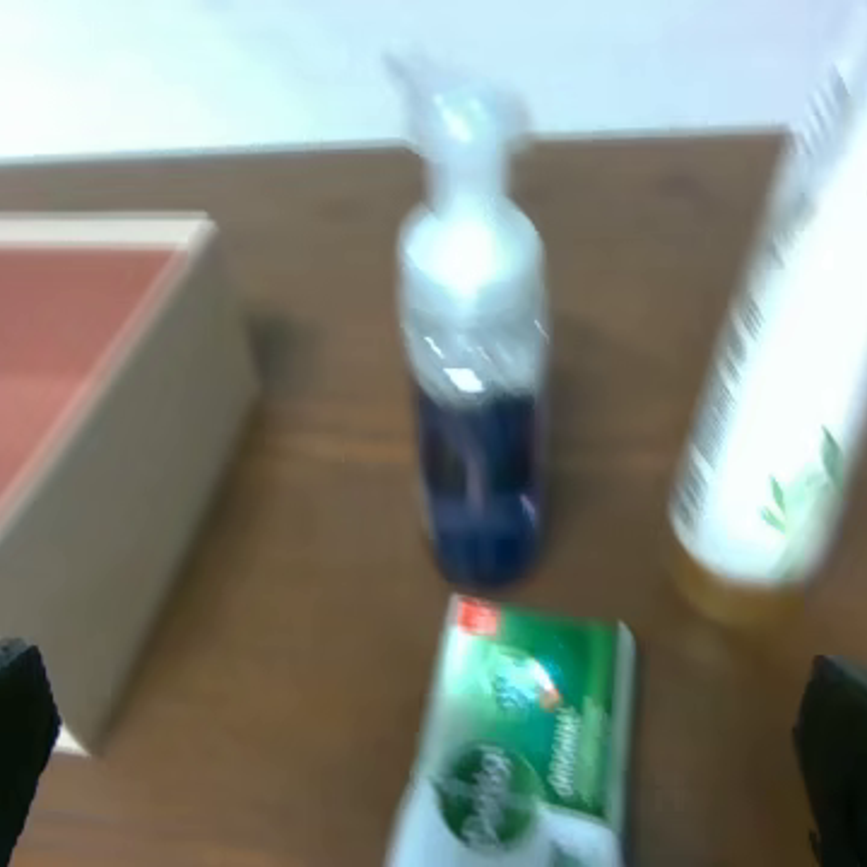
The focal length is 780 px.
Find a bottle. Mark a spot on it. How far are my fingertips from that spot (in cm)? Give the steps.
Where the fingertips would meet: pixel (410, 717), depth ~ 9.5 cm
Bottle: pixel (470, 244), depth ~ 20.4 cm
Ahead = object depth - fingertip depth = 20.4 - 9.5 = 10.9 cm
Right of the fingertips ~ 1.6 cm
Down from the fingertips ~ -8.3 cm
Total distance = sqrt(ahead**2 + right**2 + down**2) = sqrt(10.9**2 + 1.6**2 + (-8.3)**2) = 13.8 cm
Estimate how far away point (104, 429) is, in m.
0.245
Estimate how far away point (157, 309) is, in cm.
27.9
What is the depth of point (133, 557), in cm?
26.6
